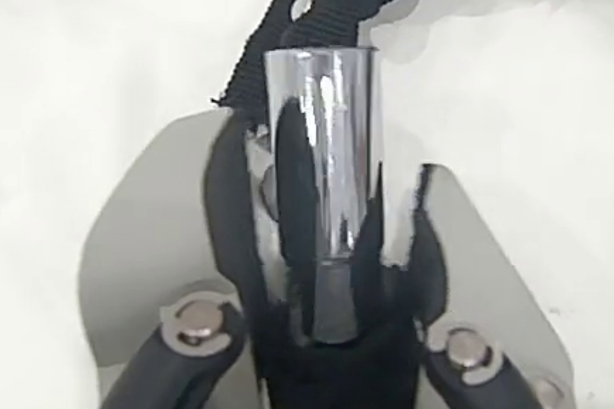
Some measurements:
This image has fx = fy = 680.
### From where this photo was taken, how far away is the chrome cylinder? Give it in m. No need to be exact. Just the number.
0.11

### How wide do my fingers need to spread to hold the chrome cylinder? Give it in m. No need to be exact. Just the number.
0.02

### What's the real length of the chrome cylinder, longest dimension? Give it in m. No need to be exact. Just the number.
0.05

